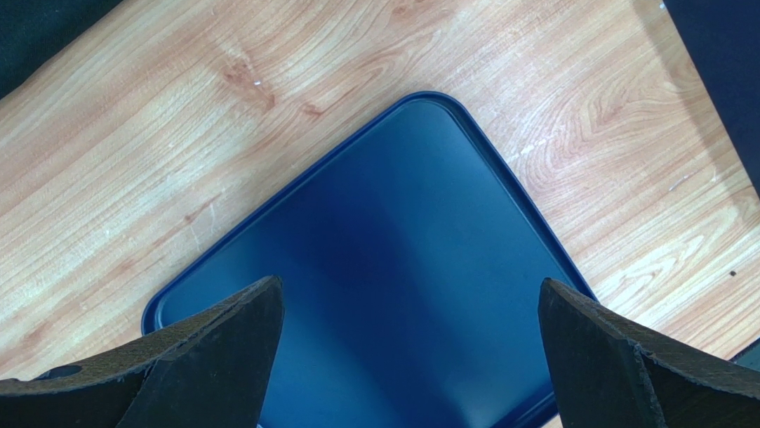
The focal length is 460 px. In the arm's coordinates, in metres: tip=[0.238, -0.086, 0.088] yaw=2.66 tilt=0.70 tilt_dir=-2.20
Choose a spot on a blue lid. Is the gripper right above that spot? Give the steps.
Blue lid: at (408, 244)
Going straight down, the gripper lands at: (390, 242)
Offset right in the image ≈ 0.009 m
Offset up in the image ≈ -0.001 m
Image right, in the arm's axes = (cos(yaw), sin(yaw)) = (cos(2.66), sin(2.66)) = (-0.886, 0.463)
Image up, in the arm's axes = (-sin(yaw), cos(yaw)) = (-0.463, -0.886)
Move = offset right × image right + offset up × image up = 0.009 × (-0.886, 0.463) + (-0.001) × (-0.463, -0.886) = (-0.008, 0.005) m
New position = tip + move = (0.238, -0.086) + (-0.008, 0.005) = (0.230, -0.081) m
Length of the move = √((-0.008)² + 0.005²) = 0.009 m
Lined up (within 0.02 m)? 0.009 < 0.02, so yes
